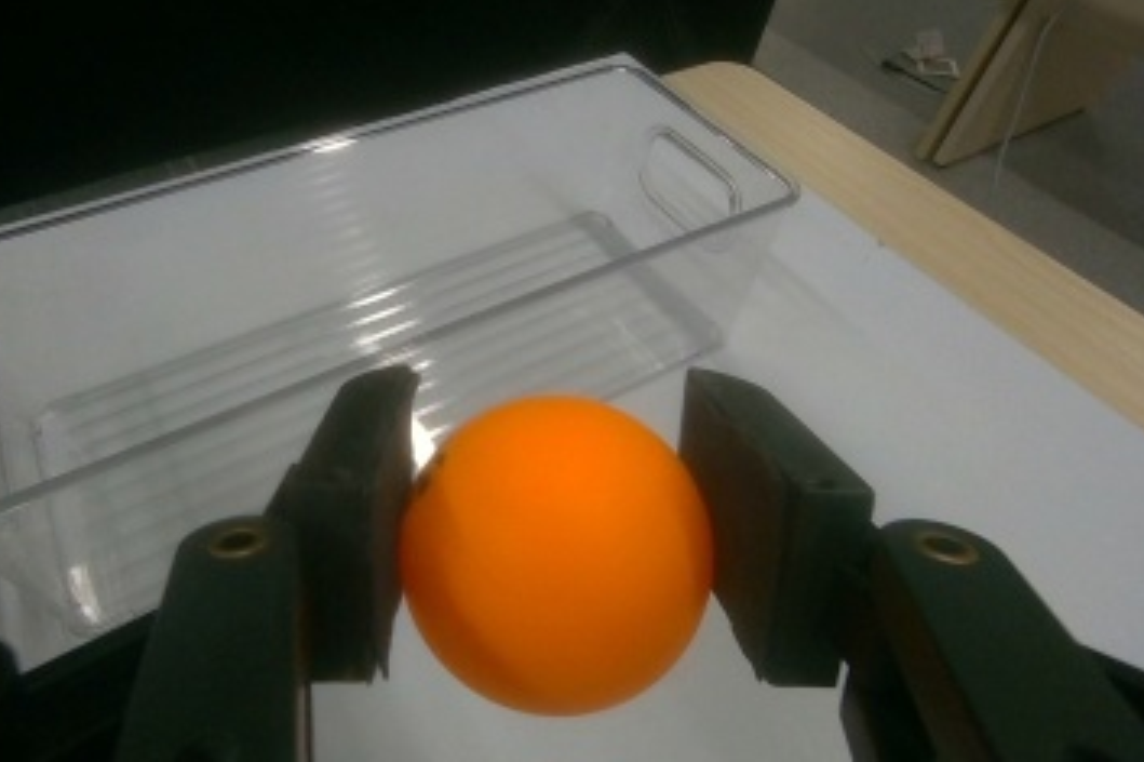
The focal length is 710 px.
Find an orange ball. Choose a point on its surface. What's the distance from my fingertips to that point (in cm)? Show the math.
Where the fingertips would meet: pixel (537, 413), depth ≈ 11.2 cm
Orange ball: pixel (555, 526), depth ≈ 7.7 cm
Ahead = object depth - fingertip depth = 7.7 - 11.2 = -3.5 cm
Right of the fingertips ≈ -0.1 cm
Down from the fingertips ≈ 1.0 cm
Straight-line distance = √(ahead² + right² + down²) = √((-3.5)² + (-0.1)² + 1.0²) = 3.6 cm
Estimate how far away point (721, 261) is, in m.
0.23
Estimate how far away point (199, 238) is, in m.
0.24
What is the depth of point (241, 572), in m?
0.06
